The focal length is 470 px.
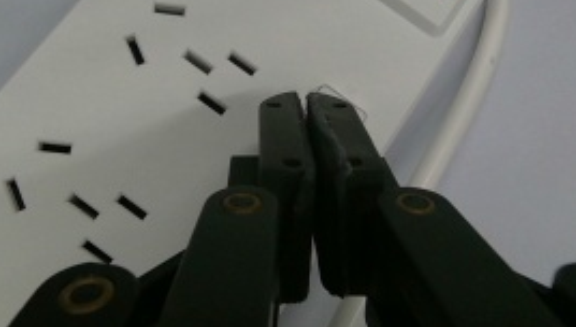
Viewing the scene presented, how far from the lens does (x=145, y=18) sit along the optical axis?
0.373 feet

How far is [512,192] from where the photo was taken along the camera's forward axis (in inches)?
5.89

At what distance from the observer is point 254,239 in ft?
0.214

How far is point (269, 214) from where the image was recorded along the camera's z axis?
0.070 metres

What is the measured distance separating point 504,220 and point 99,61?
0.413 feet

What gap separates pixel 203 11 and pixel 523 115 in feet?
0.352

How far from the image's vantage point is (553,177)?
0.152 meters

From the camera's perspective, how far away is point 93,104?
0.359 ft

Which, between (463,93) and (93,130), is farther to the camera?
(463,93)

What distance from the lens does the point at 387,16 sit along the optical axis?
123mm

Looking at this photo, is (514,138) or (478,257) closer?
(478,257)

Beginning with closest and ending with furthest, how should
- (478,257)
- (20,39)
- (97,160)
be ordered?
(478,257) < (97,160) < (20,39)

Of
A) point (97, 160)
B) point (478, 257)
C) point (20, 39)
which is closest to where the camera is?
point (478, 257)

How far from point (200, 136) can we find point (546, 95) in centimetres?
11.6

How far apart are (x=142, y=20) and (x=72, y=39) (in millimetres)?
18

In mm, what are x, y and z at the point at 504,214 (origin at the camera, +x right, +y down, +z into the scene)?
(67, 15, 148)

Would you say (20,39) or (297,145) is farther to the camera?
(20,39)

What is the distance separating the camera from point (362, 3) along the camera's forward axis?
12.3cm

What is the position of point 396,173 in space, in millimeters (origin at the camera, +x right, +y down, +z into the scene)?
(32, 3, 142)

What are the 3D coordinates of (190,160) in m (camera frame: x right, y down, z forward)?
(-0.024, -0.001, 0.111)

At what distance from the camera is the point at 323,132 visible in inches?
3.49

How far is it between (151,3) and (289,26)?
0.117ft

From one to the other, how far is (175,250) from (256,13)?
62 millimetres
